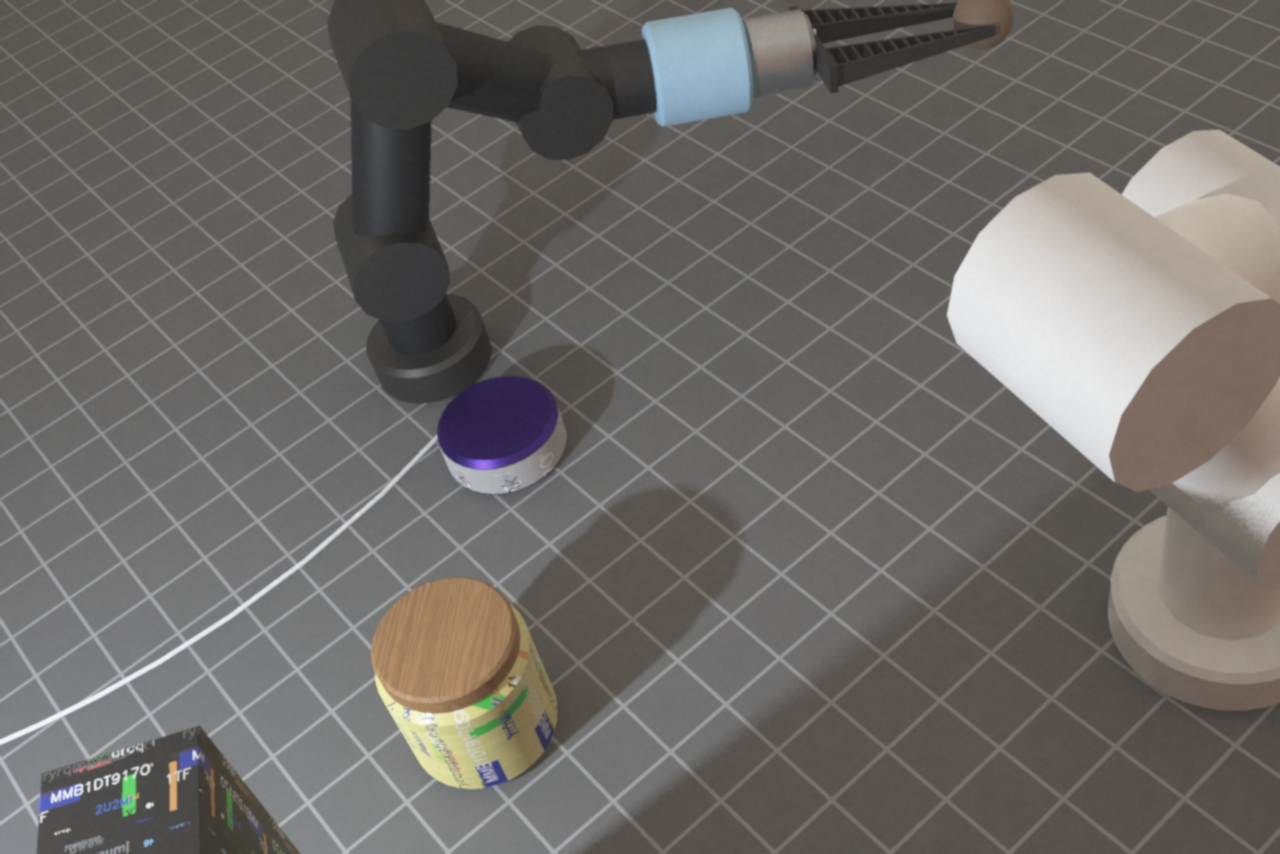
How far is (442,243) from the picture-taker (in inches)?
45.78

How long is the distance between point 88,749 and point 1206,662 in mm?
661

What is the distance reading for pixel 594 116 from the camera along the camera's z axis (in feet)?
3.248

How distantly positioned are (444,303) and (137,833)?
567 millimetres

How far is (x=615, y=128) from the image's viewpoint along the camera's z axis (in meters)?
1.226

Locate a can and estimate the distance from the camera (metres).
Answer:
[502,434], 0.959 metres

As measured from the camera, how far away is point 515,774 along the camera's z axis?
32.11 inches

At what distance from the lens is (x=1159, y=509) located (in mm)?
868

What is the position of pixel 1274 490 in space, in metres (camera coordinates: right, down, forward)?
(0.287, 0.029, 0.647)

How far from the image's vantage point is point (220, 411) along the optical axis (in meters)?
1.076

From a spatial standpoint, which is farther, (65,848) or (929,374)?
(929,374)

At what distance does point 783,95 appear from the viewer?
1.214 meters

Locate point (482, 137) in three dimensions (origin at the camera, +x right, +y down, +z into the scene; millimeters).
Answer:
(-138, -253, 1252)

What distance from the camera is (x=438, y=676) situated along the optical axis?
30.02 inches

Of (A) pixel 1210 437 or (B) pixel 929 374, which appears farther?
(B) pixel 929 374

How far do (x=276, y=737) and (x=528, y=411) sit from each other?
0.872 feet

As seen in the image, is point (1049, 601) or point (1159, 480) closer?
point (1159, 480)

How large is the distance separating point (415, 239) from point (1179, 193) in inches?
19.05
